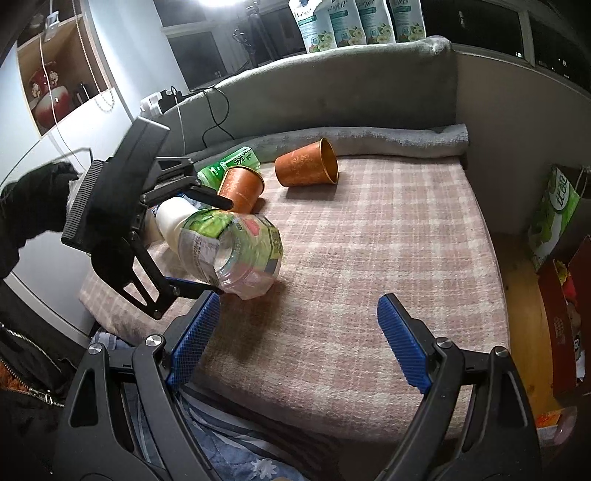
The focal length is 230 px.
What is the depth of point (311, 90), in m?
0.364
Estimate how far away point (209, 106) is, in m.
0.448
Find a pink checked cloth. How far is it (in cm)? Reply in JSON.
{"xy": [388, 237], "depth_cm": 24.6}
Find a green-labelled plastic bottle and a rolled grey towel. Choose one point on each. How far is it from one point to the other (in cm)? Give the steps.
Green-labelled plastic bottle: at (236, 252), depth ~ 17.9 cm
Rolled grey towel: at (369, 143), depth ~ 35.2 cm
Gap in the image plane ~ 24.1 cm
Depth gap = 35.2 - 17.9 = 17.3 cm
Total distance = sqrt(gap in the image plane**2 + depth gap**2) = sqrt(24.1**2 + 17.3**2) = 29.7 cm
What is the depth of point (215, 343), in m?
0.209
